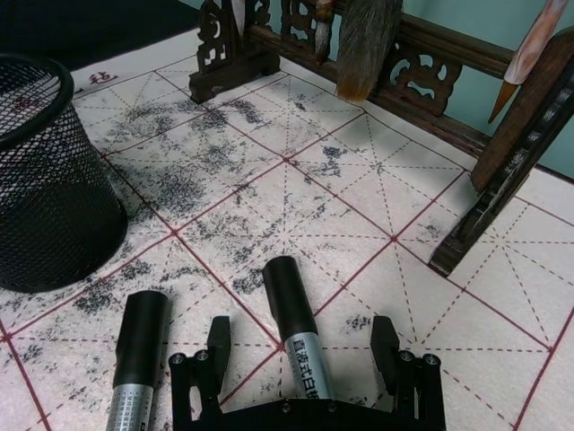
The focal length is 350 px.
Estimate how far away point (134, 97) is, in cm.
32.8
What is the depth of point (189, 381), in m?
0.139
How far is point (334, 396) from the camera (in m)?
0.159
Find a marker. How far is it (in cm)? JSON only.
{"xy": [290, 307], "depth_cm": 17.9}
